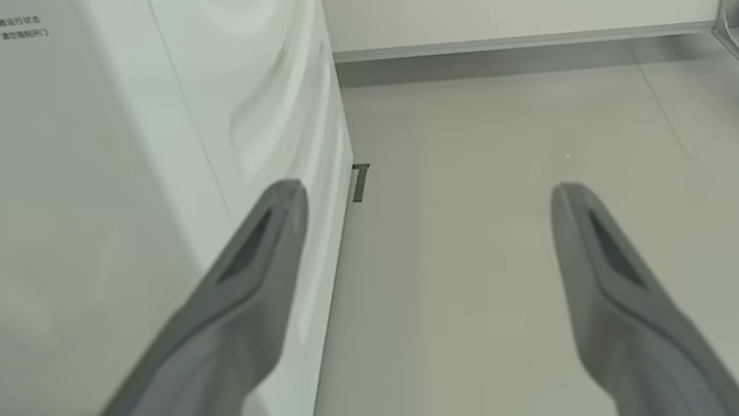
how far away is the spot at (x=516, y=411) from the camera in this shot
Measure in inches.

20.5 inches

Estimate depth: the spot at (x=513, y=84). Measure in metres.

0.900 metres

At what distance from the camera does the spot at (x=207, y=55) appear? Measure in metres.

0.352 metres

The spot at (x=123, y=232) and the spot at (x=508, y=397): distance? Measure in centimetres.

34.9 centimetres

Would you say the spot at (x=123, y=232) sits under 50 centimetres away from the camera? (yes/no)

Yes

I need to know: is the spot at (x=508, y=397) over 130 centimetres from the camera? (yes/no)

No

